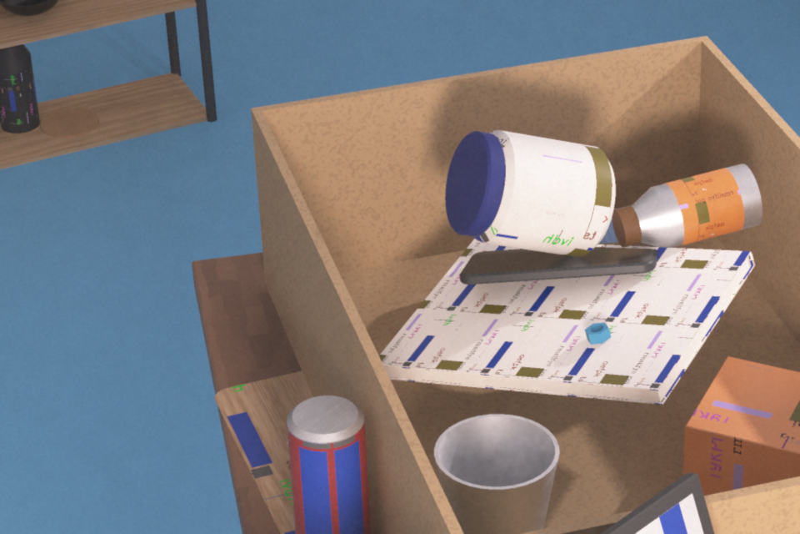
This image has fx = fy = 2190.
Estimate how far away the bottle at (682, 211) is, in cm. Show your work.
Physical span ≈ 11.3 cm
Endpoints: (614, 229), (759, 192)
Apparent span = √((759 − 614)² + (229 − 192)²) = 150 px
Distance from the camera = focal length × physical span / apparent span = 2190 × 11.3 / 150 = 165.0 cm
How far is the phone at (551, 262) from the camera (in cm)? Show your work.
Physical span ≈ 15.0 cm
Endpoints: (463, 268), (657, 256)
Apparent span = √((657 − 463)² + (268 − 256)²) = 194 px
Distance from the camera = focal length × physical span / apparent span = 2190 × 15.0 / 194 = 169.3 cm
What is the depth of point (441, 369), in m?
1.64
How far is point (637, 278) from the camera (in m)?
1.66
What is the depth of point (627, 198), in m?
1.94
